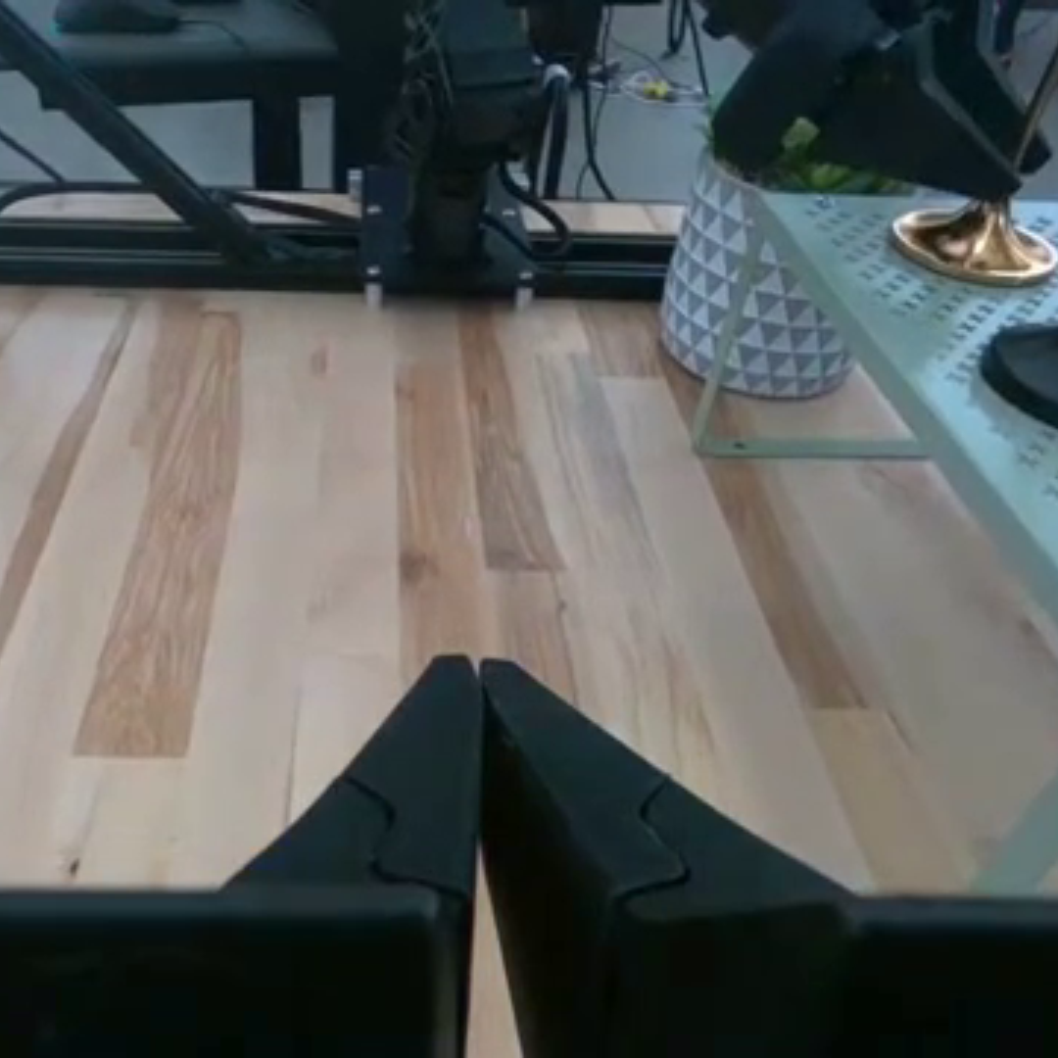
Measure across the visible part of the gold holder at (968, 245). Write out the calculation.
Physical span ≈ 6.2 cm
Edge pixels: (904, 252), (1045, 240)
Span in the image = √((1045 - 904)² + (252 - 240)²) = 142 px
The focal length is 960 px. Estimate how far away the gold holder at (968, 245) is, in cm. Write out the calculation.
Depth = focal length · physical span / span in the image = 960 · 6.2 / 142 = 41.9 cm
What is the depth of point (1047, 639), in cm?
45.0
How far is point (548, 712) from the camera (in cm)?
8.8
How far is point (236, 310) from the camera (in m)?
0.659
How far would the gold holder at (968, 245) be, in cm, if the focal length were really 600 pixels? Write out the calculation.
Depth = focal length · physical span / span in the image = 600 · 6.2 / 142 = 26.2 cm
